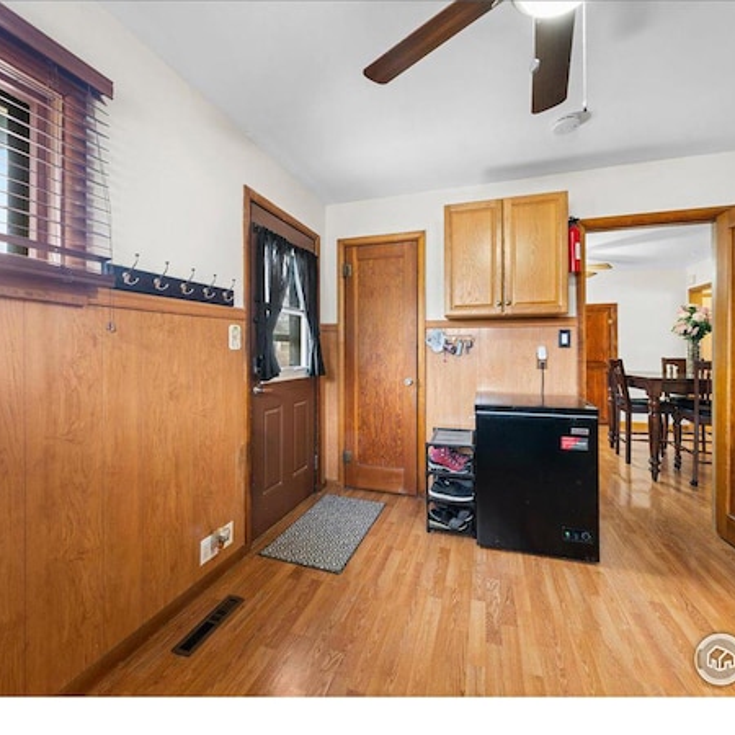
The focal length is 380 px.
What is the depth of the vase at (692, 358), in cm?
383.4
